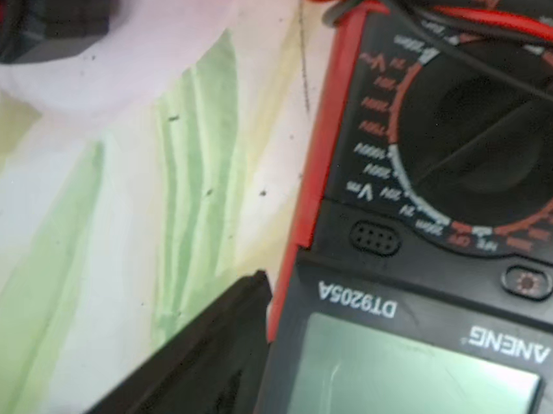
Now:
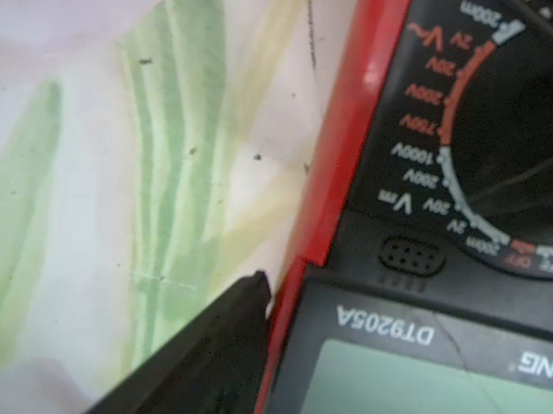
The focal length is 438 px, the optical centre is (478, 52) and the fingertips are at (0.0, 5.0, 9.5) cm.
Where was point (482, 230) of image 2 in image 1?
[427, 213]
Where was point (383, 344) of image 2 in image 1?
[356, 317]
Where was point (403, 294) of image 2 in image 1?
[370, 272]
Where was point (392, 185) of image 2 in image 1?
[356, 177]
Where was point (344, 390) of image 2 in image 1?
[327, 365]
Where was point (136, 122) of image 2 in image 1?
[164, 171]
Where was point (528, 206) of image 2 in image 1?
[458, 190]
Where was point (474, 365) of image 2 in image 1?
[431, 338]
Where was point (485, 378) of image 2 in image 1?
[442, 351]
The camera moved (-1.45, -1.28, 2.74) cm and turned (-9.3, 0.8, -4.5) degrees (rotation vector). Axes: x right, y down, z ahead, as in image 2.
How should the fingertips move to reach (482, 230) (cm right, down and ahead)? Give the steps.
In image 1: (427, 213)
Lens distortion: small
Without the rotation = (427, 213) rotated by (9.3, -0.8, 4.5) degrees = (414, 132)
Parallax in y = 132 - 230 = -98 px
Pixels from centre = 132 - 52 = 80 px
Depth = (focal length * move down - pixels from centre * move ahead) / parallax = (438 * (-1.28) - 80 * 2.74) / (-98) = (-560.64 - 219.2) / (-98) = -779.84 / (-98) = 8.0 cm
Right of the camera ≈ 0.1 cm
Down from the camera ≈ 3.0 cm
From the fingertips = (right, down, depth) - fingertips = (0.1, 3.0, 8.0) - (0.0, 5.0, 9.5) = (0.1, -2.0, -1.5) cm
Is that point where the fingertips would close? no
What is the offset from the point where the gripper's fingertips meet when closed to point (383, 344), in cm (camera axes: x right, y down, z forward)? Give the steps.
In image 1: (356, 317)
Lens distortion: small
Without the rotation = (356, 317) rotated by (9.3, -0.8, 4.5) degrees = (343, 219)
Parallax in y = 219 - 344 = -125 px
Pixels from centre = 219 - 52 = 167 px
Depth = (focal length * move down - pixels from centre * move ahead) / parallax = (438 * (-1.28) - 167 * 2.74) / (-125) = (-560.64 - 457.58) / (-125) = -1018.22 / (-125) = 8.1 cm
Right of the camera ≈ -1.8 cm
Down from the camera ≈ 5.1 cm
From the fingertips = (right, down, depth) - fingertips = (-1.8, 5.1, 8.1) - (0.0, 5.0, 9.5) = (-1.8, 0.1, -1.4) cm
Is that point where the fingertips would close? yes
